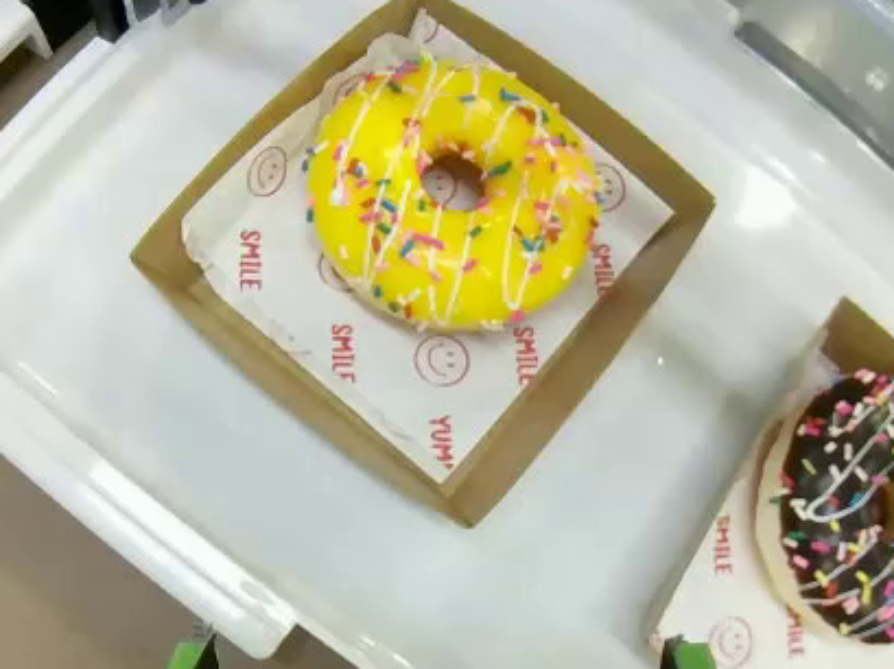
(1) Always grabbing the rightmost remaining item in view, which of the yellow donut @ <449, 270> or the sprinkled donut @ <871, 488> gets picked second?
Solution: The yellow donut.
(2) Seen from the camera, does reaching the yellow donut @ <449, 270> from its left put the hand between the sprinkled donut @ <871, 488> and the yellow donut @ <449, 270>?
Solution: No.
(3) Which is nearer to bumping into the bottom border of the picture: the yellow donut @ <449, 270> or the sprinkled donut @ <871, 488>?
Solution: The sprinkled donut.
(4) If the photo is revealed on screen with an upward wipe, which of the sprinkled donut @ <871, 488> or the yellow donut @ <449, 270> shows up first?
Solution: The sprinkled donut.
